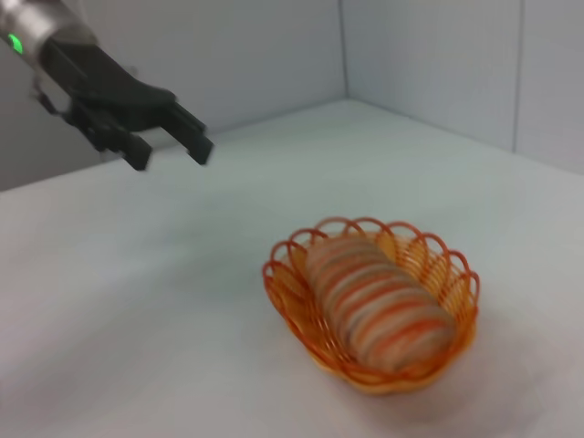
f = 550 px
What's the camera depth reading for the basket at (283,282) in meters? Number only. 0.404
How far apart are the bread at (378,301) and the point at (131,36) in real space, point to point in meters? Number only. 0.631
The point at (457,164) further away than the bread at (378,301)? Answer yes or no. Yes.
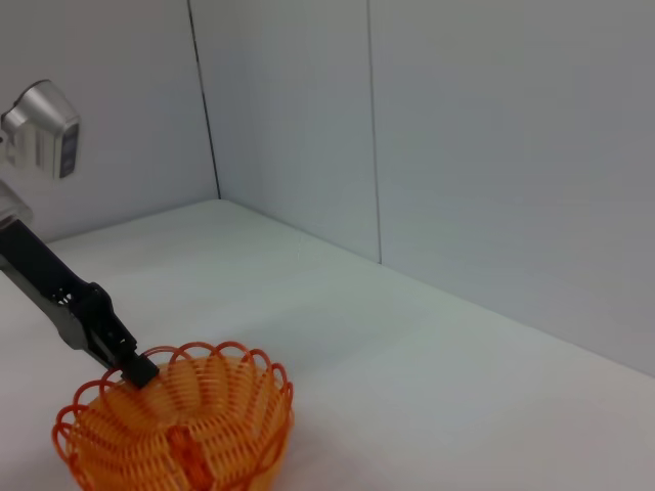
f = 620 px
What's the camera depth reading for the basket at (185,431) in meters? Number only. 0.408
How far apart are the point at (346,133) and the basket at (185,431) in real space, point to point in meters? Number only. 0.366
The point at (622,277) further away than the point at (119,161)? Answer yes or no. No.
